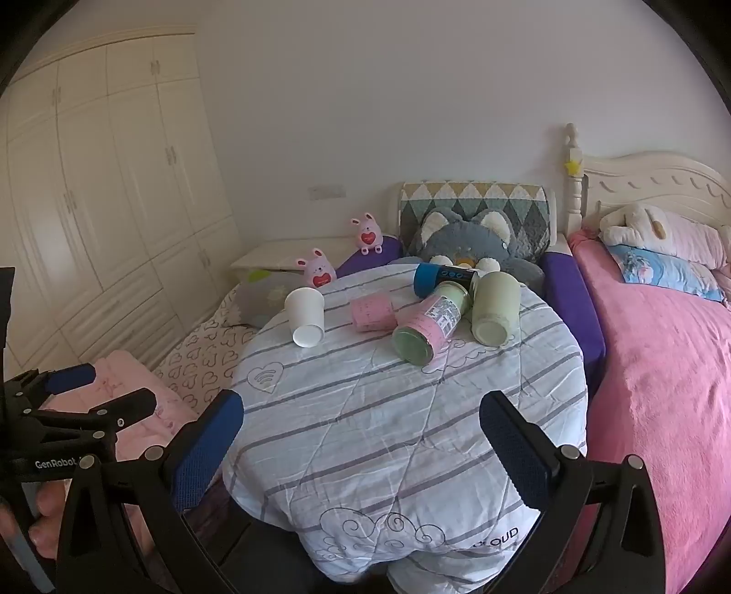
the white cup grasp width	5.9cm.
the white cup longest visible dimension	10.4cm.
